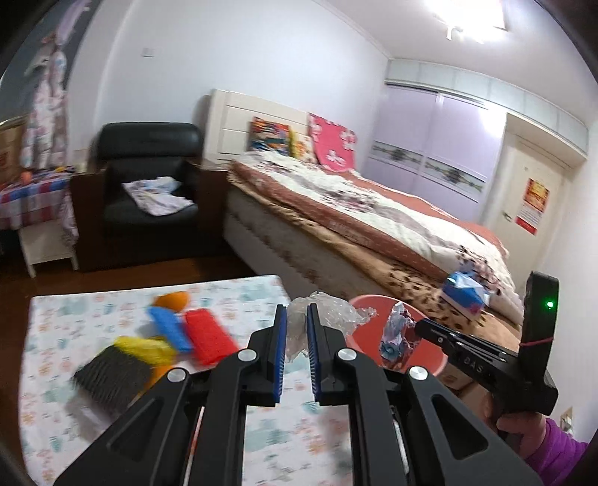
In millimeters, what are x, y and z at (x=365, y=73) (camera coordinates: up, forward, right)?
(2349, 2222, 879)

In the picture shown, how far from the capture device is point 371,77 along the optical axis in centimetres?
232.0

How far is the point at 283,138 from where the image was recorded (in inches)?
71.73

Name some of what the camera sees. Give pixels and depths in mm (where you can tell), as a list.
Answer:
- wrapper (396, 332): 246 mm
- floral table (75, 321)
- black armchair (150, 179)
- crumpled clear plastic wrap (329, 311)
- bin (373, 329): 491 mm

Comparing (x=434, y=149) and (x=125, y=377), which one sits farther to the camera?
(x=434, y=149)

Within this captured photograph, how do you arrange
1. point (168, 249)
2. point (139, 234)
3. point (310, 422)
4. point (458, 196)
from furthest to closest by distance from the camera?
1. point (458, 196)
2. point (168, 249)
3. point (139, 234)
4. point (310, 422)

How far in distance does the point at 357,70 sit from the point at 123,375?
3.266 m

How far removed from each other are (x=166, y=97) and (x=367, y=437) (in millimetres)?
1978

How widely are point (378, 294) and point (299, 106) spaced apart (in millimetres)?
2075

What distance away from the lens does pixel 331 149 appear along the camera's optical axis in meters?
2.291

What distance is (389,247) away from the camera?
696mm

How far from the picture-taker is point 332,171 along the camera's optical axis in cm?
205.3

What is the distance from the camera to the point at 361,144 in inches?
111.55

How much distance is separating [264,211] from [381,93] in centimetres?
296.0

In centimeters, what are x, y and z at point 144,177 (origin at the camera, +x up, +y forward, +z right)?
(49.6, 119.8, -99.3)

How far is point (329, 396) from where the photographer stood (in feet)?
0.214

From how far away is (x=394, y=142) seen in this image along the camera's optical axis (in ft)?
8.792

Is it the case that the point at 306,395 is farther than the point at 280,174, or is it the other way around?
the point at 280,174
